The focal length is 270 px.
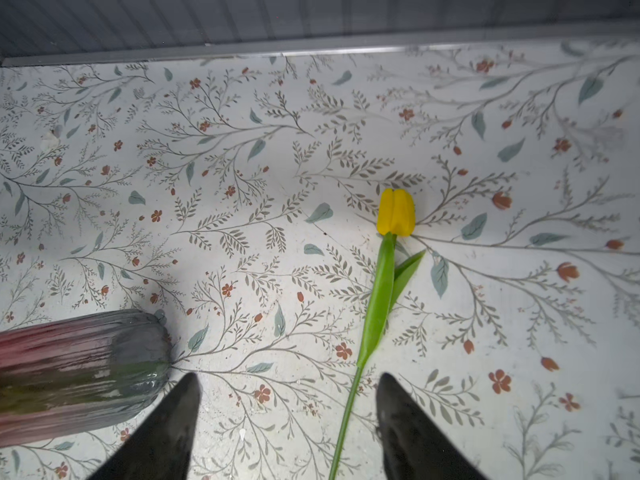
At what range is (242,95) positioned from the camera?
0.34 m

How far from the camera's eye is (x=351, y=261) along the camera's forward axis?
0.904ft

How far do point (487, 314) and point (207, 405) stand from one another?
277 mm

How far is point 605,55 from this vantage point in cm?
28.1

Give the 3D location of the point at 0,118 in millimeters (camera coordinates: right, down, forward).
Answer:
(-591, -209, 427)

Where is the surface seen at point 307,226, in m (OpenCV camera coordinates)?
(-0.016, -0.014, 0.287)

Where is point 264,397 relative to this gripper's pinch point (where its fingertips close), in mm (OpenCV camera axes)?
(-45, 94, 165)

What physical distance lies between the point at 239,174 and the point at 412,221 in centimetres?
20.1

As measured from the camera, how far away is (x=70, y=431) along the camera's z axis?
0.20 meters

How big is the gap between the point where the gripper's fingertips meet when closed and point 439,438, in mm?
47

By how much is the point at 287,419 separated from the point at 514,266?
23.9 centimetres

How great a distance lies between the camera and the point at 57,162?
0.38m

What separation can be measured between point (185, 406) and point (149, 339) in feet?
0.74

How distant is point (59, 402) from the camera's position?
180 millimetres

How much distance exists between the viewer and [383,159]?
29.2 cm

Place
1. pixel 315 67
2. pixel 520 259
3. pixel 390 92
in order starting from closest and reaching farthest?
pixel 520 259 → pixel 390 92 → pixel 315 67

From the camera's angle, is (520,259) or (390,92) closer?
(520,259)

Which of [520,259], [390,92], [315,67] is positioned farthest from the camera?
[315,67]

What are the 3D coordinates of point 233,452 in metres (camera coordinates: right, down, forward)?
(-0.085, 0.189, 0.253)

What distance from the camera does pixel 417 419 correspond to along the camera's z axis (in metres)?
0.07

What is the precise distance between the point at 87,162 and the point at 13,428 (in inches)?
13.42

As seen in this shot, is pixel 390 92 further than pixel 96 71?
No

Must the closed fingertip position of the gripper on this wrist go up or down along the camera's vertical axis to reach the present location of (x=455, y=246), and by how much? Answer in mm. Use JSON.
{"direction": "up", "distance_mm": 44}

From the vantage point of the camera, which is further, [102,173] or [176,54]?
[176,54]

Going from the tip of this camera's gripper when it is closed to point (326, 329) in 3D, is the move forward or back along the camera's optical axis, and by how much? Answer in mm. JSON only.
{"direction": "forward", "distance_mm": 168}

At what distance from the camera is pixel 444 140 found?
0.937ft

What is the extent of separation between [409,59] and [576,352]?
0.980ft
